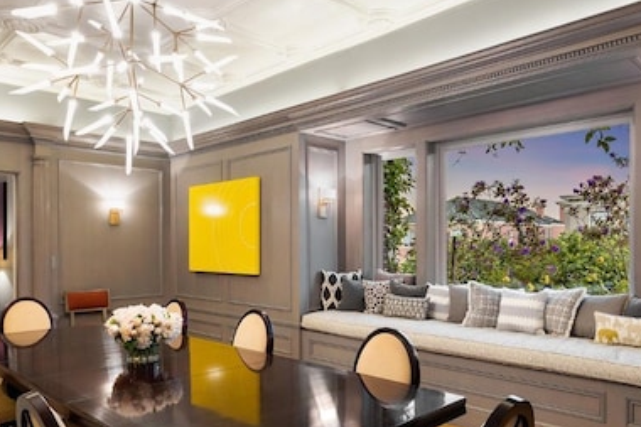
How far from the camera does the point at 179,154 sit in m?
6.48

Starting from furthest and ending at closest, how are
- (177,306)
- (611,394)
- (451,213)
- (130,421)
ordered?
(451,213) → (177,306) → (611,394) → (130,421)

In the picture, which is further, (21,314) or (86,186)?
(86,186)

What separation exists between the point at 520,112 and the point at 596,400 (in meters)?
2.34

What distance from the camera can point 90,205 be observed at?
5.97 m

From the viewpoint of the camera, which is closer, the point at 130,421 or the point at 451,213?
the point at 130,421

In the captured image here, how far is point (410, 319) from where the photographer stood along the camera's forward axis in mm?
4569

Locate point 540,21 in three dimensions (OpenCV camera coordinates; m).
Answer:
(1.44, -1.25, 3.52)

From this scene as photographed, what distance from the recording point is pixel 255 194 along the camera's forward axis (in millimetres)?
5375

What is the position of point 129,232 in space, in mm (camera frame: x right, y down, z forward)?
(-2306, 232, 6272)

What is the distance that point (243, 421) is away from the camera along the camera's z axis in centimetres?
175

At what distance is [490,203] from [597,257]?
1.04 metres

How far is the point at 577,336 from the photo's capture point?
373 centimetres

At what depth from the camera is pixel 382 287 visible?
16.3 feet

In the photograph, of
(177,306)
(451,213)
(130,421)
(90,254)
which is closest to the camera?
(130,421)

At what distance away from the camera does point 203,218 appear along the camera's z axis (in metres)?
6.03

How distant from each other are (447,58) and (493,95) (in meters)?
0.46

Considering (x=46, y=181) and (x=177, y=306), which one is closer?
(x=177, y=306)

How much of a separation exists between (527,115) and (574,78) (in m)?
0.67

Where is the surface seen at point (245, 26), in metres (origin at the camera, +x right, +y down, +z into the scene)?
(-0.60, -1.48, 4.25)

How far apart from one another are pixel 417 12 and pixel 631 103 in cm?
167

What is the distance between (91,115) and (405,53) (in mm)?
3753

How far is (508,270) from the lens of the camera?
15.2ft
